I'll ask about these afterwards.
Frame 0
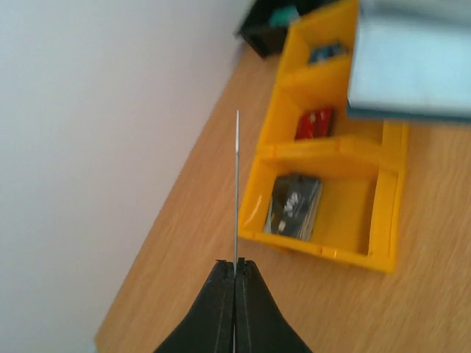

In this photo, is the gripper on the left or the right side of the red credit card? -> left
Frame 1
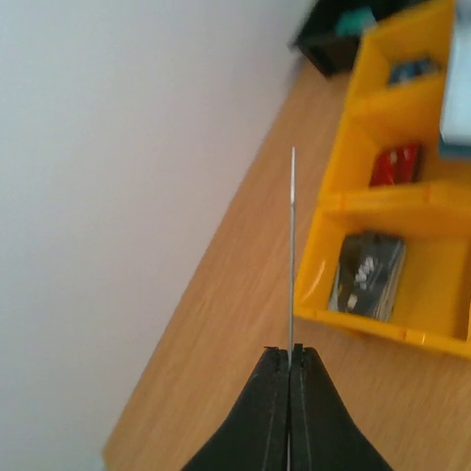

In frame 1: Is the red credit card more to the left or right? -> right
